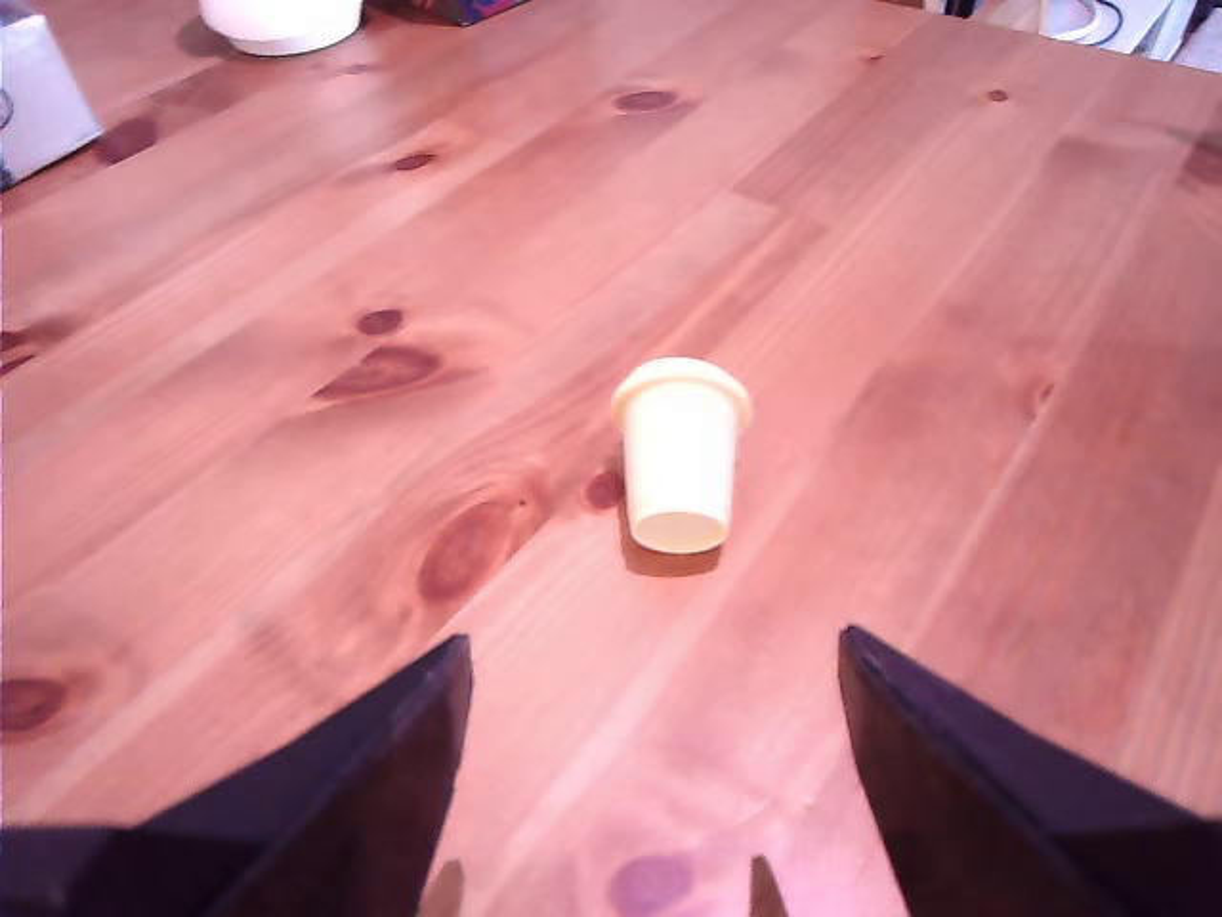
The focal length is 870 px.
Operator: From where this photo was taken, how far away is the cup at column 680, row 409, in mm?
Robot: Approximately 215 millimeters
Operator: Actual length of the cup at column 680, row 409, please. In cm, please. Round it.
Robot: Approximately 5 centimeters
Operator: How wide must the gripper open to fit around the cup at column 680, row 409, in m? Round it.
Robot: Approximately 0.03 meters
